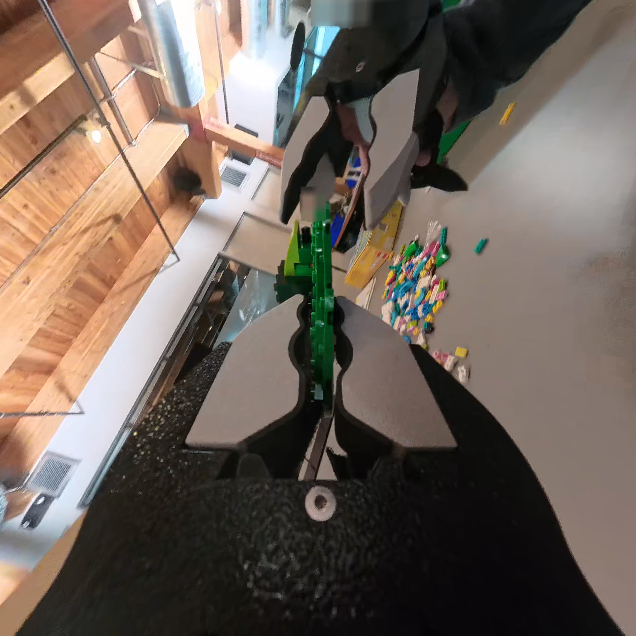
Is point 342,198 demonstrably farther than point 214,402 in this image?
Yes

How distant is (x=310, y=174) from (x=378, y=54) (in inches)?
3.10

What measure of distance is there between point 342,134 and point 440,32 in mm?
79

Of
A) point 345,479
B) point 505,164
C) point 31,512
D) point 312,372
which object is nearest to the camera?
point 312,372

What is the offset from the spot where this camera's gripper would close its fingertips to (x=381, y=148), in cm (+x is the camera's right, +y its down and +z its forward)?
(3.7, -9.0, 1.2)

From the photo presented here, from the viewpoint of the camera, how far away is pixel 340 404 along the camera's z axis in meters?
0.073

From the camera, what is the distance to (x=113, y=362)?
11.723 ft

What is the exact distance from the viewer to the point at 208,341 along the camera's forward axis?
4.116 m

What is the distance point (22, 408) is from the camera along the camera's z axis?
3098 mm

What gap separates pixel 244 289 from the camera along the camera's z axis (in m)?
4.430

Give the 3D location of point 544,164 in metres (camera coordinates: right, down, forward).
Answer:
(0.201, -0.136, 0.237)

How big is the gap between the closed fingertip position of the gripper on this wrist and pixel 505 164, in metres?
0.306

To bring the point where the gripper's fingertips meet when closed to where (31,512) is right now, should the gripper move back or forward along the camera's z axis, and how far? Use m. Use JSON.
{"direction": "forward", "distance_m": 2.720}

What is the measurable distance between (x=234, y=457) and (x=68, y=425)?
4.576 meters

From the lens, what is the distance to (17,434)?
3.066 metres

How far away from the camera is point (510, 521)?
0.166 ft

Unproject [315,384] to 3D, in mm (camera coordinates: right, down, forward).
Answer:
(-1, 24, 95)

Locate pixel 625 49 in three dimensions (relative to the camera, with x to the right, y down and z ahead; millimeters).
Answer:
(229, -200, 199)

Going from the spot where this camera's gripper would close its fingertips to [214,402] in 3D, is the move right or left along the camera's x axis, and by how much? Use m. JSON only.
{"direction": "left", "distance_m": 0.028}

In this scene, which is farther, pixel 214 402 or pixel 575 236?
pixel 575 236

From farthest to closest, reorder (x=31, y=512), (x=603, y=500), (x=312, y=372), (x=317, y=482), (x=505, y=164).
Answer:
(x=31, y=512) > (x=505, y=164) > (x=603, y=500) > (x=312, y=372) > (x=317, y=482)

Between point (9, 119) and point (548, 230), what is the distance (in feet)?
9.677

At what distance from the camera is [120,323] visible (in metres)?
3.690

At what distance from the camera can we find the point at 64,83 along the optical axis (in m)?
2.303

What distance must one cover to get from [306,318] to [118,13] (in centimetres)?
360.8

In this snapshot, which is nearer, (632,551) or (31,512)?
(632,551)

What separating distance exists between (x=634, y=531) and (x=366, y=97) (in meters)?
0.268
